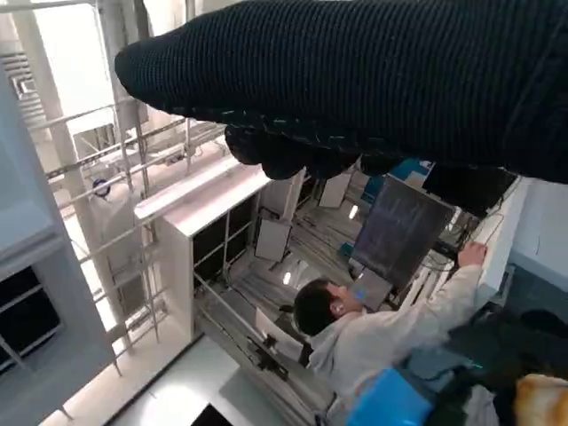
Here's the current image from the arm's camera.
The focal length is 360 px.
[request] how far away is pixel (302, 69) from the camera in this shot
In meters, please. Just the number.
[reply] 0.064
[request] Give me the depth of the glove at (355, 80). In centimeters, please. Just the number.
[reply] 6.1
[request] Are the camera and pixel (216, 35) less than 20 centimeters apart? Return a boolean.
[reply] True
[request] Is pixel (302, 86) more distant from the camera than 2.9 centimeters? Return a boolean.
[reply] True
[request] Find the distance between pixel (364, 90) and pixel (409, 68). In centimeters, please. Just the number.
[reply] 0.8
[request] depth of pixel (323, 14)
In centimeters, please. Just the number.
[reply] 6.3
